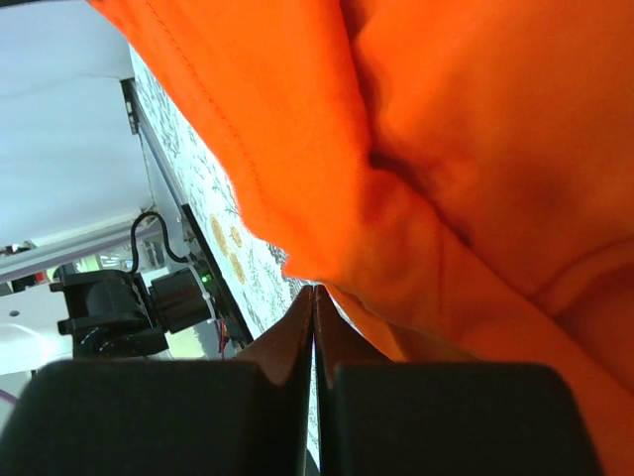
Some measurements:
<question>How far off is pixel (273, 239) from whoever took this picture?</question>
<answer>136 mm.</answer>
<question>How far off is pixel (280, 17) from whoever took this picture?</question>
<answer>108 mm.</answer>
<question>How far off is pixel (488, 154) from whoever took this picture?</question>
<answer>75 mm.</answer>
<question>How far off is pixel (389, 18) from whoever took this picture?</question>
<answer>89 mm.</answer>
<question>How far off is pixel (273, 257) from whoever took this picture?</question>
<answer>238 mm.</answer>
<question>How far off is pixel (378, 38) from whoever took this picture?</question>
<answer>93 mm.</answer>
